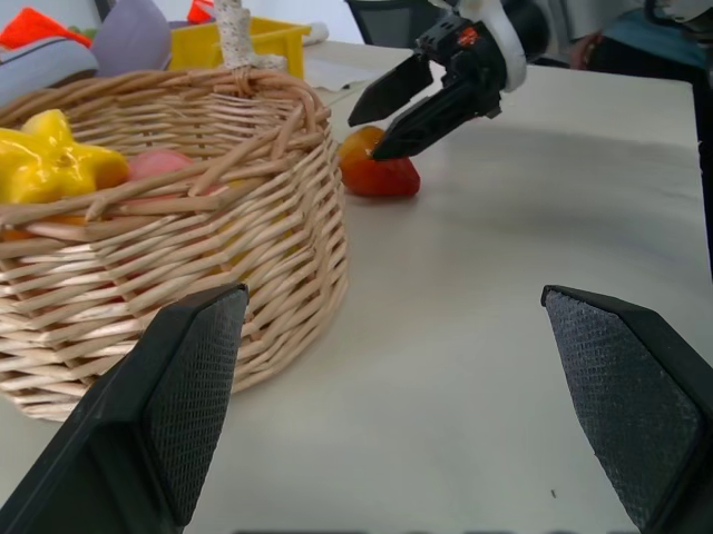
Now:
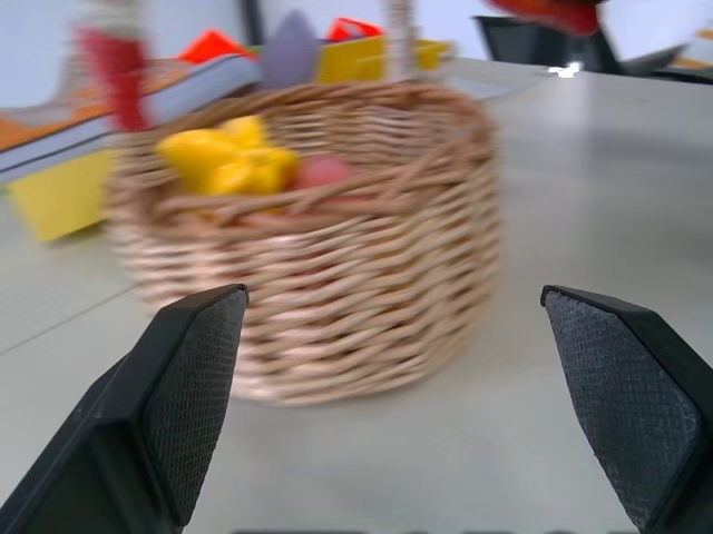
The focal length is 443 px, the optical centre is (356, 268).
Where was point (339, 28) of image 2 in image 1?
[200, 9]
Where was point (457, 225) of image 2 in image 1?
[284, 216]
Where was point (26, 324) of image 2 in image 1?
out of view
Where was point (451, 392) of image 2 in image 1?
[306, 384]
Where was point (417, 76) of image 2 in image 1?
[256, 61]
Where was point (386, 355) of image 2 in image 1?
hidden
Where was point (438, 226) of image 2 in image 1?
[262, 219]
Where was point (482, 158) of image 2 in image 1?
[309, 146]
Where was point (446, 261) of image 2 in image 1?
[278, 254]
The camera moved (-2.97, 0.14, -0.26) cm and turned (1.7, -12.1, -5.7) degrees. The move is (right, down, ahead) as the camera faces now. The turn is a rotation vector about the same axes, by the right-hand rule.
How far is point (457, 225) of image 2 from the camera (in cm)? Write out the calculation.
In image 1: (284, 216)
Lens distortion: small
Without the rotation = (284, 216) rotated by (-1.7, 12.1, 5.7) degrees = (383, 228)
Parallax in x = 383 - 457 = -74 px
Pixels from centre = 383 - 356 = 27 px
Depth = (focal length * move right - pixels from centre * move ahead) / parallax = (443 * (-2.97) - 27 * (-0.26)) / (-74) = (-1315.71 - (-7.02)) / (-74) = -1308.69 / (-74) = 17.7 cm
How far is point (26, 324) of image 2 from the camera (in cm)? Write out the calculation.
In image 1: out of view, so can't triangulate
Depth by eye: about 27.2 cm
